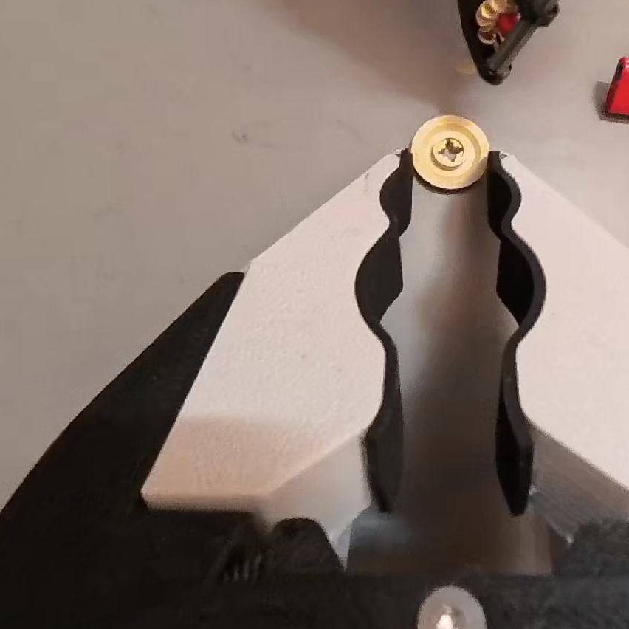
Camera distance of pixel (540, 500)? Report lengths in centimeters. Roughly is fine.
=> 7 centimeters
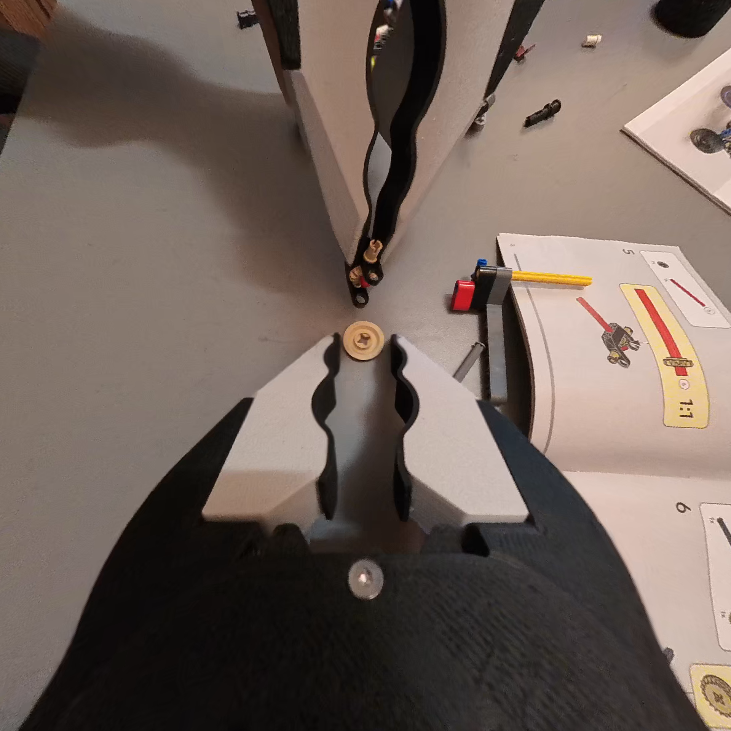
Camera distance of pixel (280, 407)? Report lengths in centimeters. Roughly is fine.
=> 9 centimeters
